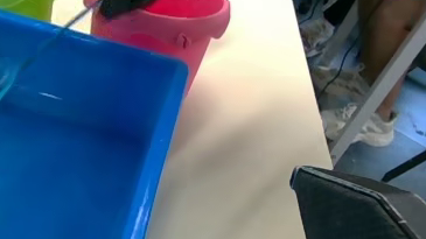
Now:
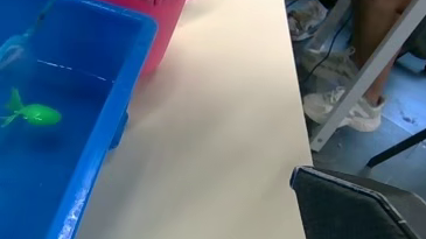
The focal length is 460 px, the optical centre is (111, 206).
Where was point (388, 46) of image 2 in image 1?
[397, 63]
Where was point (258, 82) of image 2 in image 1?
[281, 112]
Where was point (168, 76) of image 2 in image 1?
[195, 111]
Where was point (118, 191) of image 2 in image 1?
[157, 229]
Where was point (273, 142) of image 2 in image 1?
hidden
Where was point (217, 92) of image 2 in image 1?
[243, 125]
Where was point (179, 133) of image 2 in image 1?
[210, 168]
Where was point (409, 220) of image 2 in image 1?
on the gripper
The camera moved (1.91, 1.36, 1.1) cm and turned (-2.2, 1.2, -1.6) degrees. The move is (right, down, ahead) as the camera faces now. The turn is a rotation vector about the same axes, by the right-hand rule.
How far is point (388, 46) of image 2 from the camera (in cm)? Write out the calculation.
Same point in image 1: (397, 63)
Lens distortion: too large to triangulate
Estimated depth: about 107.0 cm
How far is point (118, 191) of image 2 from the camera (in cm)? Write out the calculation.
Same point in image 1: (157, 229)
Lens distortion: small
Without the rotation = (157, 229) rotated by (2.2, -1.2, 1.6) degrees = (147, 212)
Shift in x = 147 - 118 = 29 px
Pixels from centre = 147 - 111 = 36 px
Depth = (focal length * move right - pixels from centre * move ahead) / shift = (460 * 1.91 - 36 * 1.1) / 29 = (878.6 - 39.6) / 29 = 839 / 29 = 28.9 cm
